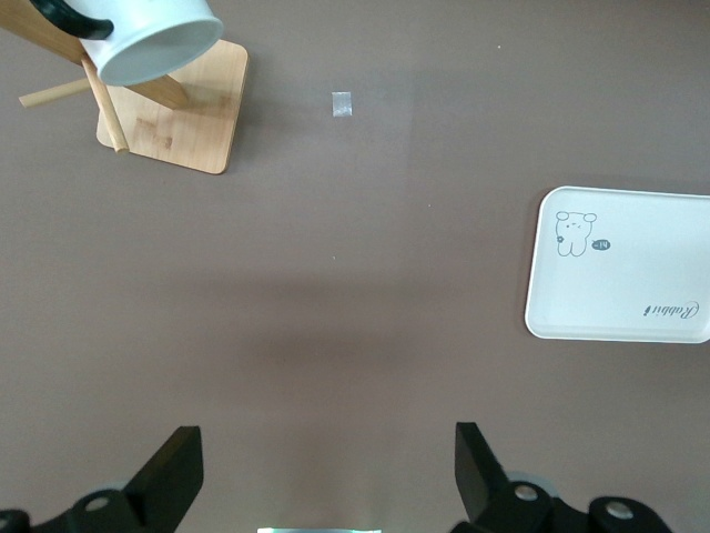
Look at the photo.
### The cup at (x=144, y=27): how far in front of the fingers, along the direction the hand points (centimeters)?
about 11.9 cm

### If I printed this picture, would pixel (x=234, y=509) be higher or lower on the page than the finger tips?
lower

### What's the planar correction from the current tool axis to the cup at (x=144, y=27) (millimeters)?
123 mm left, 204 mm up

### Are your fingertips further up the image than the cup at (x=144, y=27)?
no

